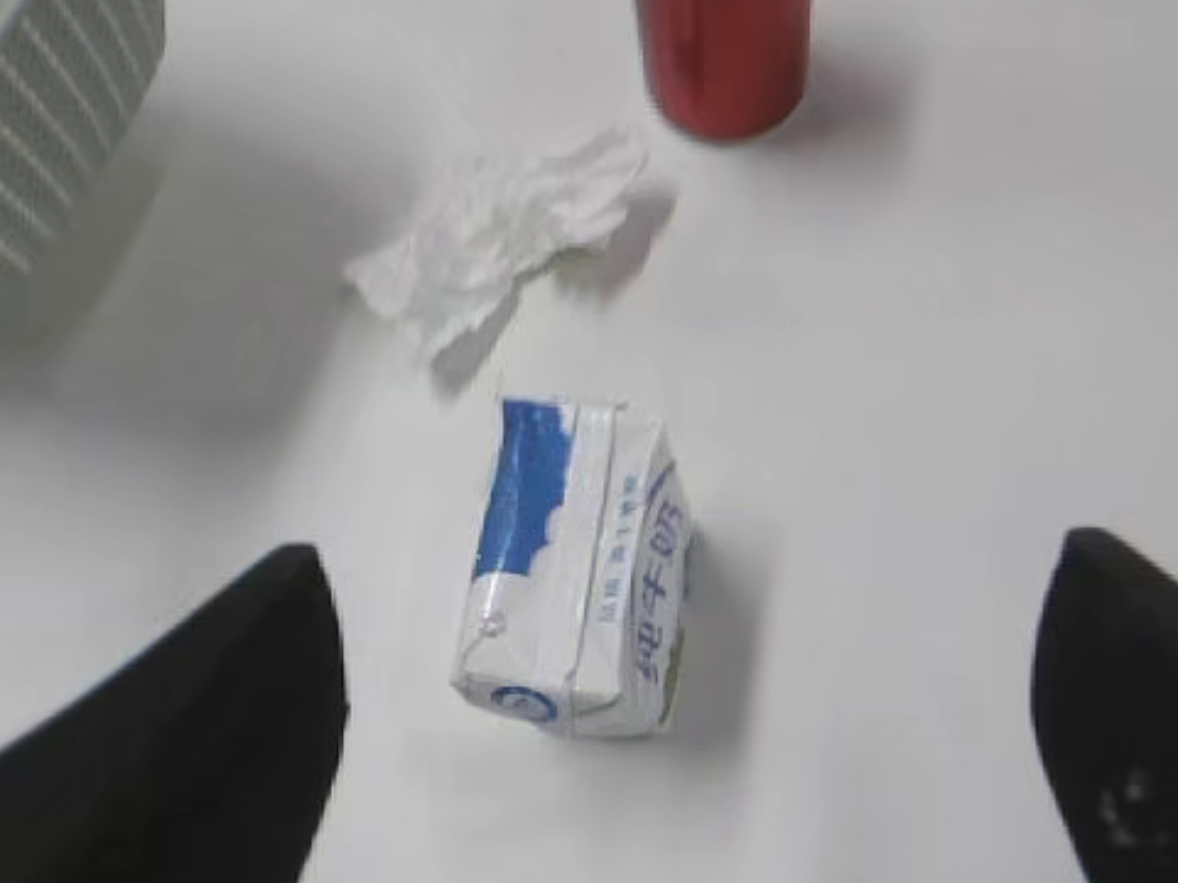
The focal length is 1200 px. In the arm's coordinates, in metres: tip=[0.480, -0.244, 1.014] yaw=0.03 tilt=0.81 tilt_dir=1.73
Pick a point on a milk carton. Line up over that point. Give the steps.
Milk carton: pixel (570, 638)
Spot straight below the gripper: (791, 777)
Gap right in the picture ≈ -0.039 m
Gap up in the picture ≈ 0.021 m
Picture right, in the arm's axes = (cos(yaw), sin(yaw)) = (cos(0.03), sin(0.03)) = (1.000, 0.030)
Picture up, in the arm's axes = (-sin(yaw), cos(yaw)) = (-0.030, 1.000)
Move = gap right · picture right + gap up · picture up = -0.039 · (1.000, 0.030) + 0.021 · (-0.030, 1.000) = (-0.040, 0.020) m
Target = tip + move = (0.480, -0.244) + (-0.040, 0.020) = (0.440, -0.224) m
Distance to move = √((-0.040)² + 0.020²) = 0.045 m
Already lined up (within 0.02 m)? 0.045 ≥ 0.02, so no
